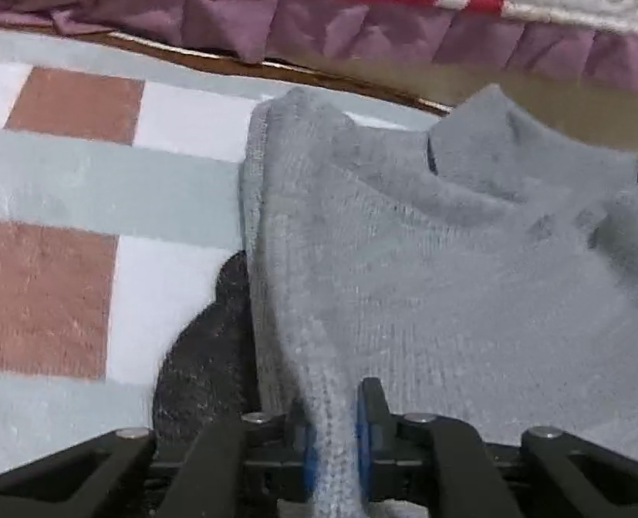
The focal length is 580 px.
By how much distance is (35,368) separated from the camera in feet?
0.59

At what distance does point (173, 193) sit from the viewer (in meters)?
0.26

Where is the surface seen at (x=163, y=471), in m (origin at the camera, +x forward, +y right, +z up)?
(0.095, -0.027, -0.037)

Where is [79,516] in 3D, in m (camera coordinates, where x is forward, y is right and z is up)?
(0.066, -0.031, -0.034)

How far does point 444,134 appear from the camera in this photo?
33.9cm

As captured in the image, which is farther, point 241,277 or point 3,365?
point 241,277

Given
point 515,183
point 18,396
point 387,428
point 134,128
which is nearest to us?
point 387,428

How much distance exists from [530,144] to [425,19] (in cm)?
11.5

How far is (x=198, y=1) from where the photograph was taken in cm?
34.0

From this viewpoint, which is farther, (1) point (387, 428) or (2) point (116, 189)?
(2) point (116, 189)

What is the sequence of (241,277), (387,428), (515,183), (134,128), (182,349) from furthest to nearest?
(515,183) > (134,128) > (241,277) > (182,349) > (387,428)

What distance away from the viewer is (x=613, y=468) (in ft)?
0.27

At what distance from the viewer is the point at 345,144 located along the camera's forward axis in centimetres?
27.7

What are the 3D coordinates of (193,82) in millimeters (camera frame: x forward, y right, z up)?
(336, -76, 107)

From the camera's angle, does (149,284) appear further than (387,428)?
Yes

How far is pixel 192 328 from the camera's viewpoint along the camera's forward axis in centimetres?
21.6

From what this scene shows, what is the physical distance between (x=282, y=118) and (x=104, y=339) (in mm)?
131

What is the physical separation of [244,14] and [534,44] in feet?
0.70

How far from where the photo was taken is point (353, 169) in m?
0.28

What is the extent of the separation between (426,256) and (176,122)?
151 millimetres

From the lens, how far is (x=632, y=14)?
37.8cm

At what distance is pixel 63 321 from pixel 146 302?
0.03 metres
